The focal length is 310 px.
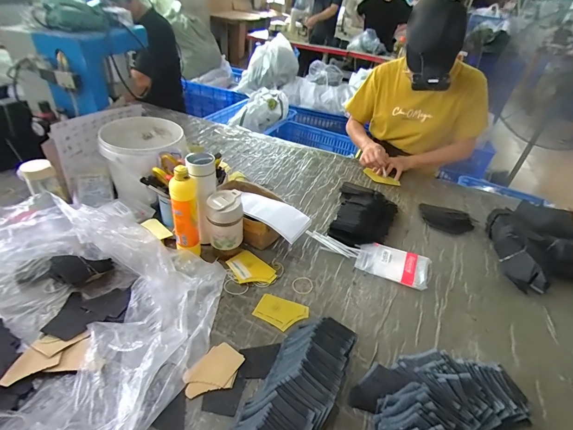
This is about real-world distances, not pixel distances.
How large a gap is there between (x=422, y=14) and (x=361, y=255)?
67.9 cm

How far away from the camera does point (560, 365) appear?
61.1 cm

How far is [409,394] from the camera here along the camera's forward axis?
0.49 meters

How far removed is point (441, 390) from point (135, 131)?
0.94 metres

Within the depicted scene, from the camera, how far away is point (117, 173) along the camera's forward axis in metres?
0.79

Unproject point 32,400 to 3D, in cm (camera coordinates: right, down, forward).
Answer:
(-38.0, 27.7, 46.9)

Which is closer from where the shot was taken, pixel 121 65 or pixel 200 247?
pixel 200 247

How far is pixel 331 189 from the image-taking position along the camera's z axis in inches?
42.05

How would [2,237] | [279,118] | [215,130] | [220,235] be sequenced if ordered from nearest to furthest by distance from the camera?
[2,237] < [220,235] < [215,130] < [279,118]

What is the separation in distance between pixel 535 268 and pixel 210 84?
8.370 feet

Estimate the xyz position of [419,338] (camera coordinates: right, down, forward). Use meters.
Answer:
(0.270, 0.249, 0.636)

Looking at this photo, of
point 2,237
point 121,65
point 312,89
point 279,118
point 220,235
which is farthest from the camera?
point 312,89

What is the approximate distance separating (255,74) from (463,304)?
223.4 centimetres

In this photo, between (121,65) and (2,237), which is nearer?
(2,237)

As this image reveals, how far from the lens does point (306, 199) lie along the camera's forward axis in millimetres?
1016

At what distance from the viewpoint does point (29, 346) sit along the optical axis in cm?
52.7

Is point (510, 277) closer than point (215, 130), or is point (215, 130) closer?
point (510, 277)

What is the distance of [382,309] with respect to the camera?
0.70 metres

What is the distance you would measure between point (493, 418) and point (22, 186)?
1.17m

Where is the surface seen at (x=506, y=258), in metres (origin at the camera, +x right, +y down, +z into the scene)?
(0.550, 0.109, 0.785)

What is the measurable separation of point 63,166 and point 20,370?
0.49 metres

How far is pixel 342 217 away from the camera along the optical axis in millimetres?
904

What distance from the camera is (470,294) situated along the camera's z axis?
743 mm
